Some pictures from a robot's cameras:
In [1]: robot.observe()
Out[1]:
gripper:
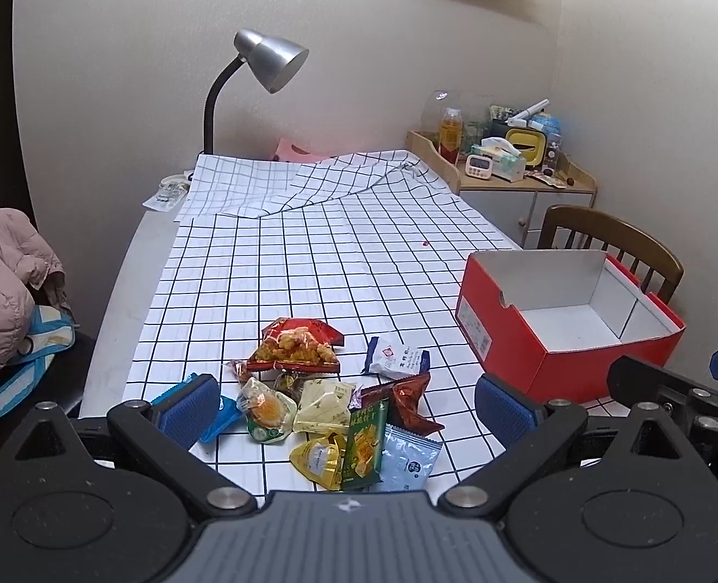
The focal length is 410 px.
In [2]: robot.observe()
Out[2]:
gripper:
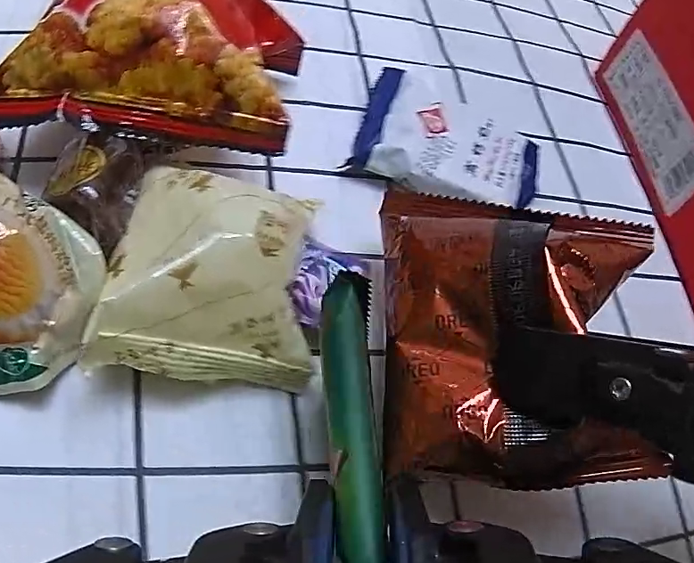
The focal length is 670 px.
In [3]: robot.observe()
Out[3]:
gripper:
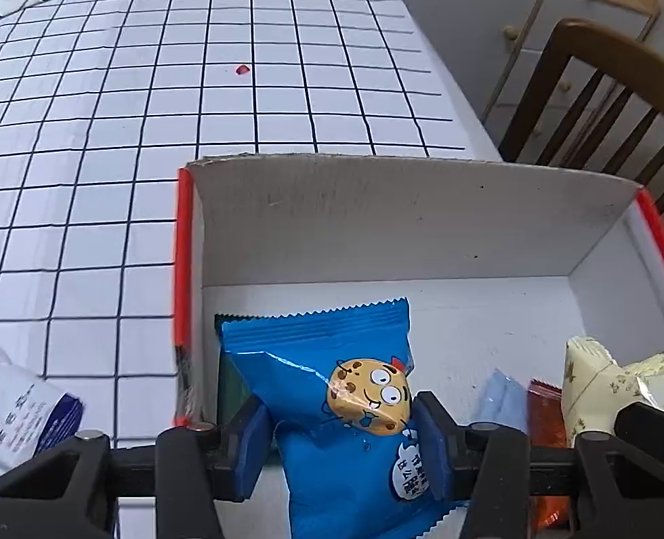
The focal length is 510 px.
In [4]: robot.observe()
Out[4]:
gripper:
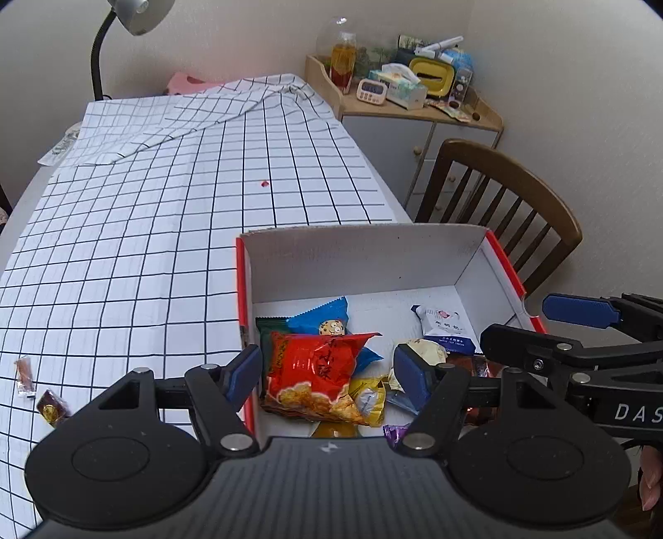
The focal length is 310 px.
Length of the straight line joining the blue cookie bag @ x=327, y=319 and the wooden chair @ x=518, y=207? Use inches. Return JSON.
{"answer_in": 27.4}
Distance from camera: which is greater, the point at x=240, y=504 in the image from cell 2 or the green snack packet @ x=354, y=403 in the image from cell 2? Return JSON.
{"answer": "point at x=240, y=504 in the image from cell 2"}
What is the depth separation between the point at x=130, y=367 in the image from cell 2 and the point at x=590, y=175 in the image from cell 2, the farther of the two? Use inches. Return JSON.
{"answer_in": 5.0}
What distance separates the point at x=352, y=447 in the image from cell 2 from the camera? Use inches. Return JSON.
{"answer_in": 5.5}
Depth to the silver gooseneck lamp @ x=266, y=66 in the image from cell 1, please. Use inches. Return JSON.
{"answer_in": 31.1}
